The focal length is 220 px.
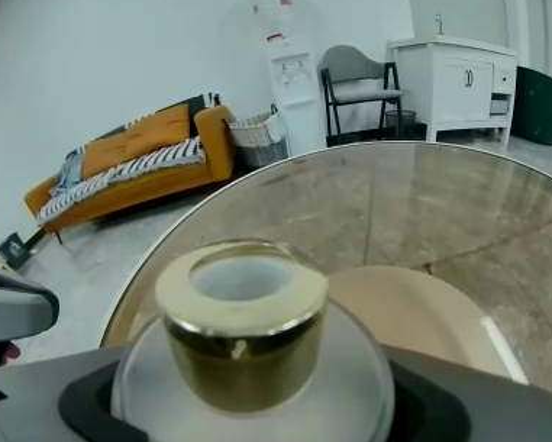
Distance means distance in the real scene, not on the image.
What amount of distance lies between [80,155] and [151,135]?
2.586ft

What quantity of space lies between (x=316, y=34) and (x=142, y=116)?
4.855 feet

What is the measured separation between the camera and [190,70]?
1386 mm

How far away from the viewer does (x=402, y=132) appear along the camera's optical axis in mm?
1430

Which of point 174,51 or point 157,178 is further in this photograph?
point 174,51

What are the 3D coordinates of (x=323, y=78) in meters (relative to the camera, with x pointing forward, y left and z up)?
(1.322, -0.326, 0.947)

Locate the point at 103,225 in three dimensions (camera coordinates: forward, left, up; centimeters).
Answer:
(148.8, 138.5, -2.8)

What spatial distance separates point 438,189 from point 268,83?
1.550 metres

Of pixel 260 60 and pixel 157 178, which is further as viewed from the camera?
pixel 260 60

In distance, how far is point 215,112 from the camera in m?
1.185

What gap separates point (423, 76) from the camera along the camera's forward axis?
120.3cm

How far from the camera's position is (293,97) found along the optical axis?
132.4 cm

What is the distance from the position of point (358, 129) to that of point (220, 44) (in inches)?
50.44

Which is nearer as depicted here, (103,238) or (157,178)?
(157,178)

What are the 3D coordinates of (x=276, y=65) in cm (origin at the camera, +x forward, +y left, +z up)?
(120.5, -1.0, 95.6)

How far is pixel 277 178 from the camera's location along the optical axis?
14.62 inches

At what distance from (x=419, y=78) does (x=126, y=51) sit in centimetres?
214.2

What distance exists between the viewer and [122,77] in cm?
132.6

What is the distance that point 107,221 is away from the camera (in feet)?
5.033

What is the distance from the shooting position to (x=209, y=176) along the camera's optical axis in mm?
1209

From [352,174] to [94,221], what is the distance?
2.118m

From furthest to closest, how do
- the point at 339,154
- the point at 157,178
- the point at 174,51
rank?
the point at 174,51
the point at 157,178
the point at 339,154

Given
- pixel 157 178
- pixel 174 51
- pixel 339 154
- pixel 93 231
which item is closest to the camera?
pixel 339 154
